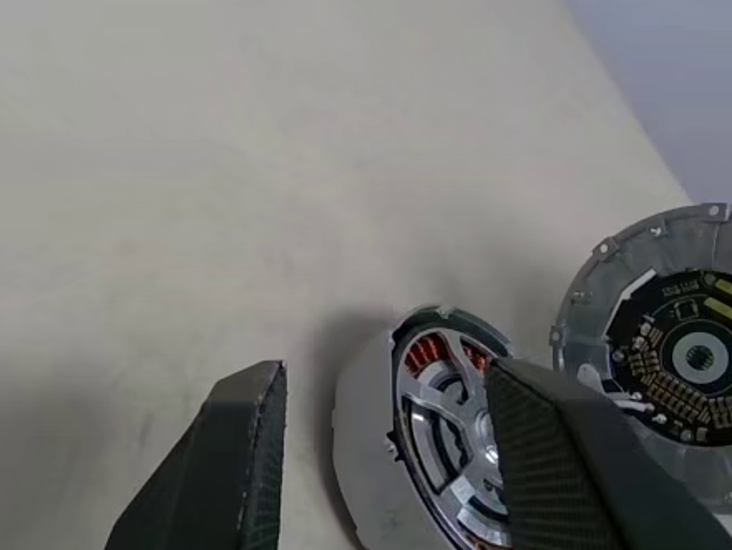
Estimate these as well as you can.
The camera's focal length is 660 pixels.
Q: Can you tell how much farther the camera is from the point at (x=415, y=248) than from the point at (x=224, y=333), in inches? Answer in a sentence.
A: It's 3.6 in deeper.
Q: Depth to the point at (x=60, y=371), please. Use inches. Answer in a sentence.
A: The camera is 5.4 in from the point at (x=60, y=371).
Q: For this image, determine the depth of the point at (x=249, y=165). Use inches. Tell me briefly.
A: Around 8.8 in.
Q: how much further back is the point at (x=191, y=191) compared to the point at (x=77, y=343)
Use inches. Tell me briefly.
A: Around 2.1 in deeper.
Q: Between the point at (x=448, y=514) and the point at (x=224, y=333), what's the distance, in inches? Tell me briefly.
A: 2.9 in or so.
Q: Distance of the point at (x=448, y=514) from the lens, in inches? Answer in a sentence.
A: The camera is 6.2 in from the point at (x=448, y=514).
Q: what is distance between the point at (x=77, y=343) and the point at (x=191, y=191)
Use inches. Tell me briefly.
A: Around 2.7 in, point to point.
